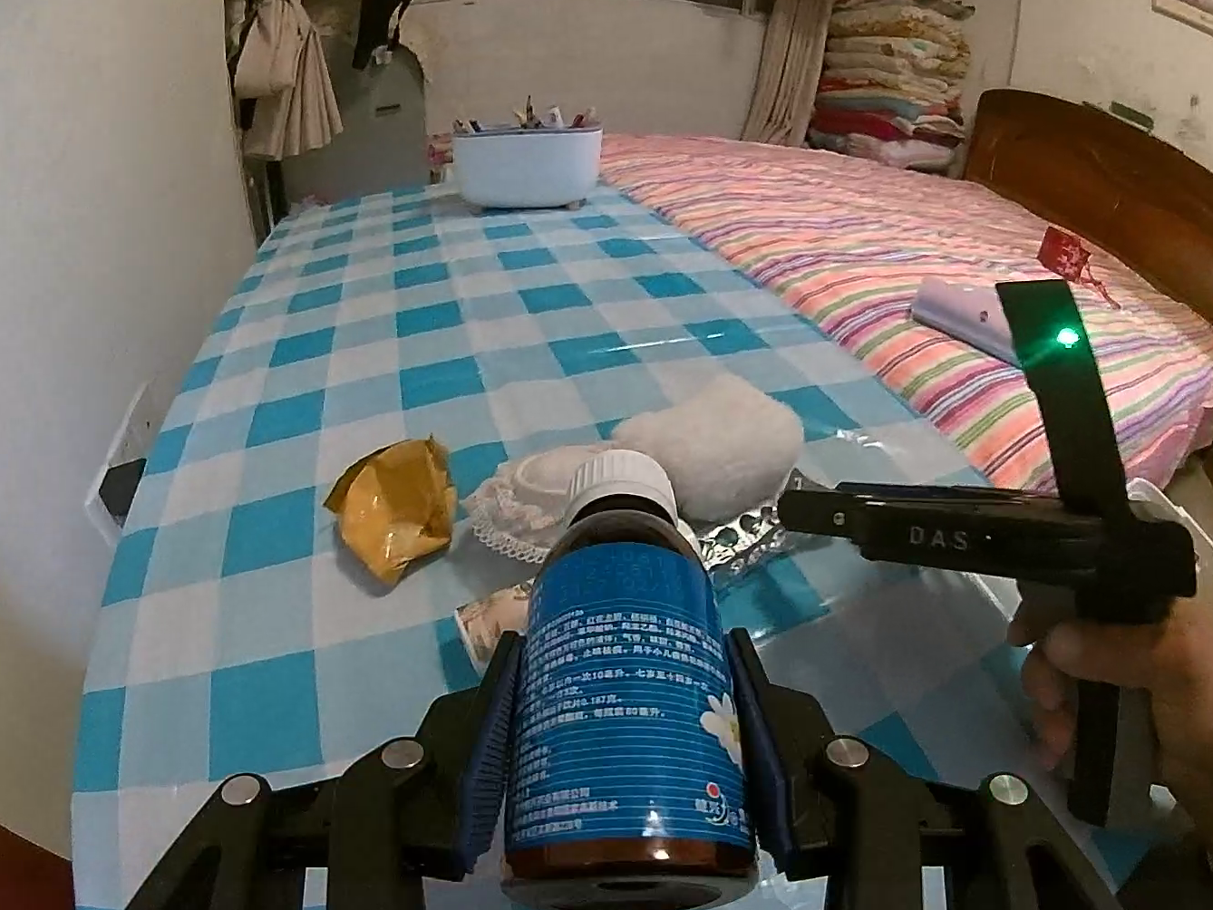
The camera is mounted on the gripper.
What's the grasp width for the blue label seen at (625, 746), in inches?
Something like 1.4 inches.
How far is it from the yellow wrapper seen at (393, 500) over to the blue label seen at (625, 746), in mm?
203 millimeters
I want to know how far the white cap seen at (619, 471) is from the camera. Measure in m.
0.143 meters or so.
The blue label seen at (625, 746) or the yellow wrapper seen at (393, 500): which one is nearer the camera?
The blue label sits closer.
